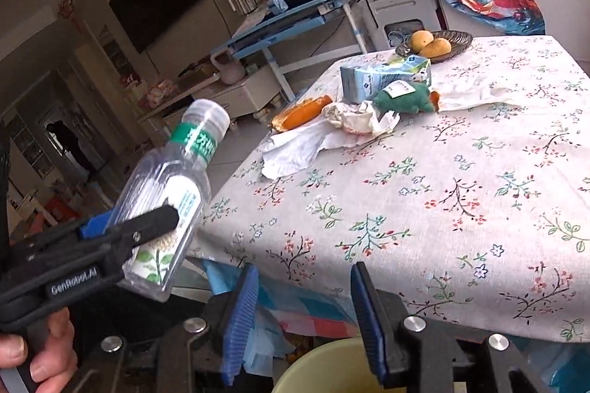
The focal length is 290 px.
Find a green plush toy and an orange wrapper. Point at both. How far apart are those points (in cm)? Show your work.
Green plush toy: pixel (406, 97), depth ~ 28.1 cm
Orange wrapper: pixel (299, 113), depth ~ 41.2 cm
Offset in the image plane ~ 11.9 cm
Depth offset = 41.2 - 28.1 = 13.1 cm
Straight-line distance = sqrt(offset in the image plane**2 + depth offset**2) = sqrt(11.9**2 + 13.1**2) = 17.7 cm
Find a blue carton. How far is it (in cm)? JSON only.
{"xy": [378, 75], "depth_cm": 30.5}
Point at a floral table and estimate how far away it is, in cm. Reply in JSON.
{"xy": [466, 192], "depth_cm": 19.8}
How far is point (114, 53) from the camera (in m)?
2.408
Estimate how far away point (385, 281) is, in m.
0.193
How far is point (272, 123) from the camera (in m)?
0.415
